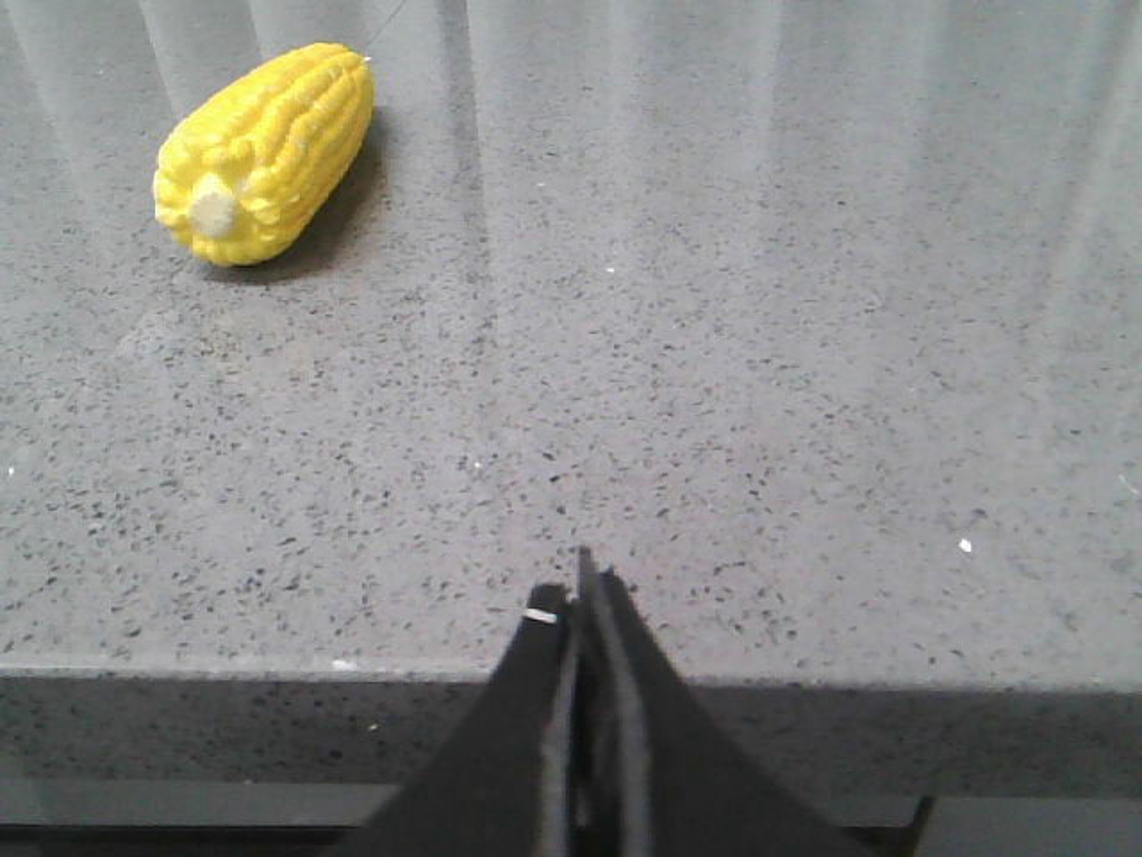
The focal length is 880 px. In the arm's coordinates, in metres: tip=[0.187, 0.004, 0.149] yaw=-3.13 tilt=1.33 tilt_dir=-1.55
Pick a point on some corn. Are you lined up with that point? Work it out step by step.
Corn: pixel (268, 152)
Where the gripper would land if lowered straight down: (602, 832)
Error right in the image ≈ -0.096 m
Error up in the image ≈ 0.197 m
Image right, in the arm's axes = (cos(yaw), sin(yaw)) = (cos(-3.13), sin(-3.13)) = (-1.000, -0.012)
Image up, in the arm's axes = (-sin(yaw), cos(yaw)) = (0.012, -1.000)
Move = error right × image right + error up × image up = -0.096 × (-1.000, -0.012) + 0.197 × (0.012, -1.000) = (0.098, -0.196) m
Goal = tip + move = (0.187, 0.004) + (0.098, -0.196) = (0.285, -0.192) m
Length of the move = √(0.098² + (-0.196)²) = 0.219 m
Lined up (within 0.02 m)? 0.219 ≥ 0.02, so no
